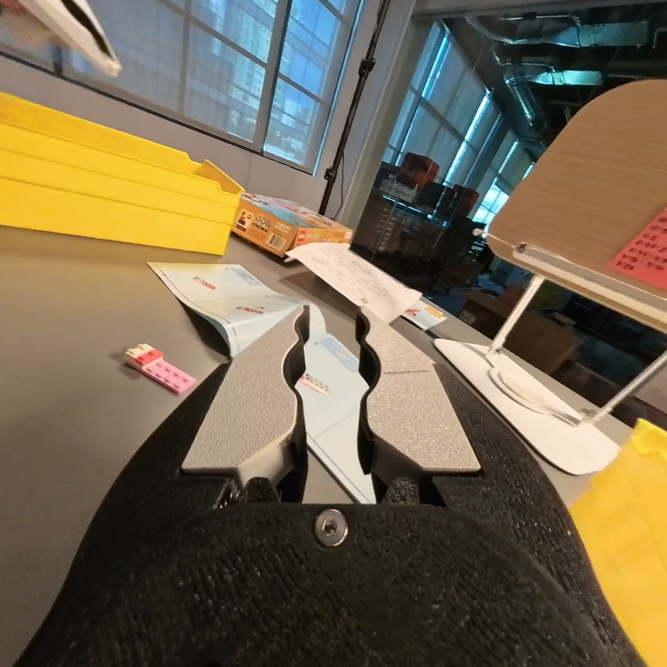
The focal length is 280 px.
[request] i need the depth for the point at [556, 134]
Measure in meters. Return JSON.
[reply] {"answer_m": 4.454}
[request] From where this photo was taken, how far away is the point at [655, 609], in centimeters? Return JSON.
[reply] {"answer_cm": 10.8}
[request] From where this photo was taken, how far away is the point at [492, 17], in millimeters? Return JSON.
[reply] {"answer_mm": 2797}
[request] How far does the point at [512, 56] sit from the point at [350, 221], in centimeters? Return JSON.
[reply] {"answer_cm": 262.0}
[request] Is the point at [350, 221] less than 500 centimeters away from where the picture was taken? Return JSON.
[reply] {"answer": true}
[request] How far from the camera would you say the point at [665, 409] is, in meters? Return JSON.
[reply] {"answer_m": 2.726}
